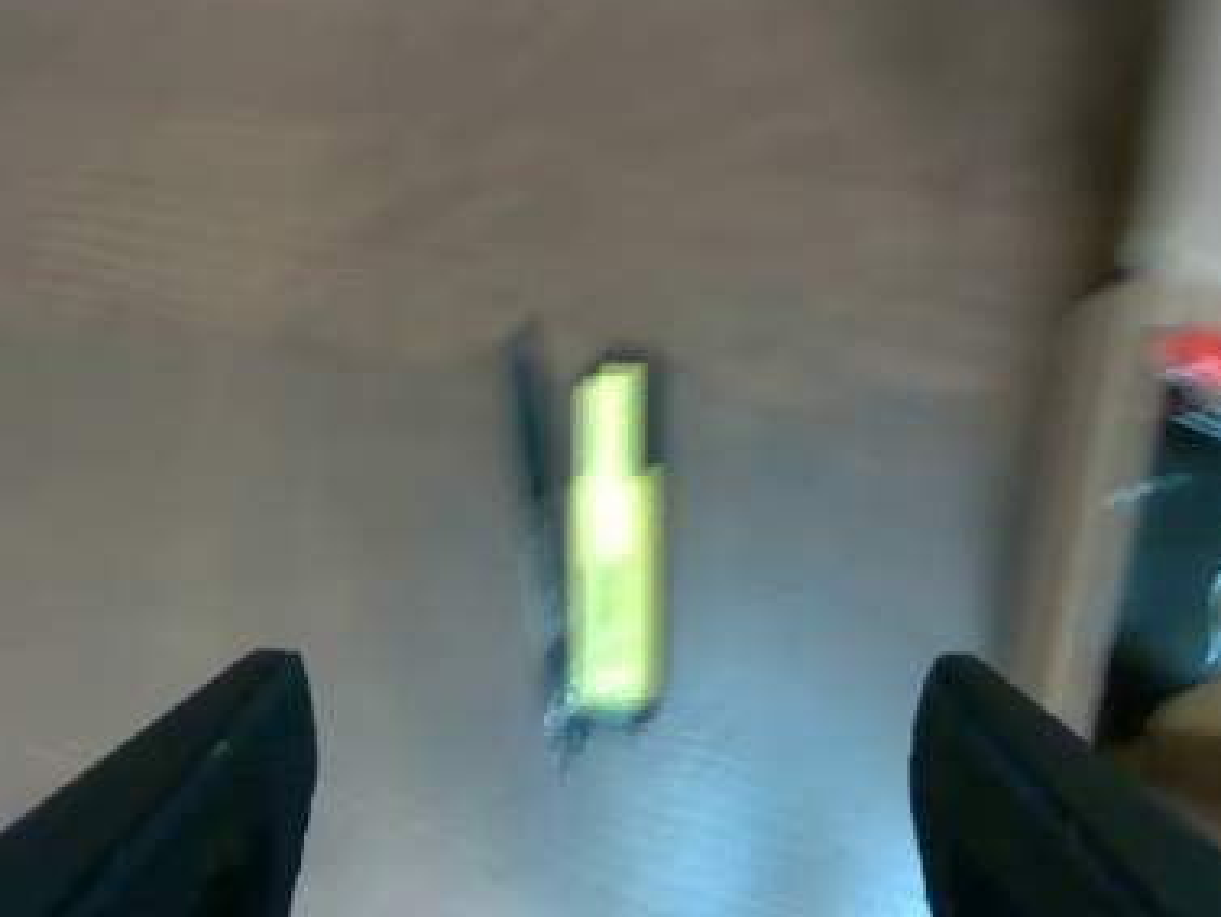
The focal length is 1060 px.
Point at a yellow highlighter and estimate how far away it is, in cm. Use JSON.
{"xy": [613, 558], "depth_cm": 34.0}
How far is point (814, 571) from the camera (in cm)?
33.6
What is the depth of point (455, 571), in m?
0.370
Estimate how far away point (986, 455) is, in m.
0.324
